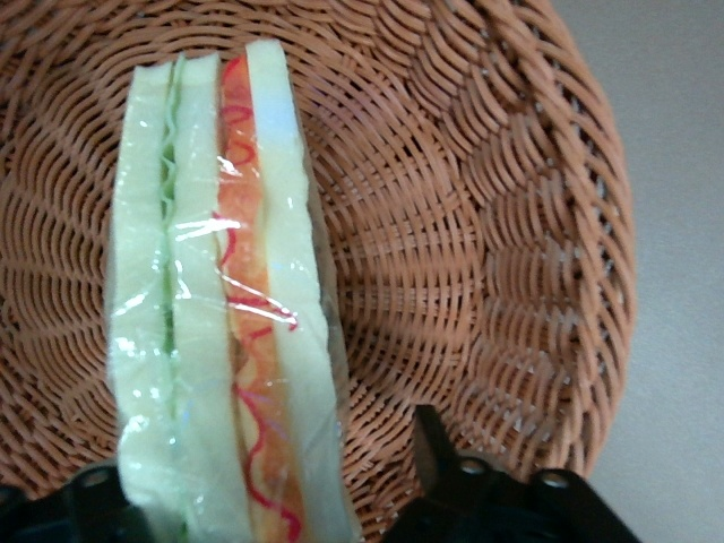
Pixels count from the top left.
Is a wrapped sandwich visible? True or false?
true
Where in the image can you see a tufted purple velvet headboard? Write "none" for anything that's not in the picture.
none
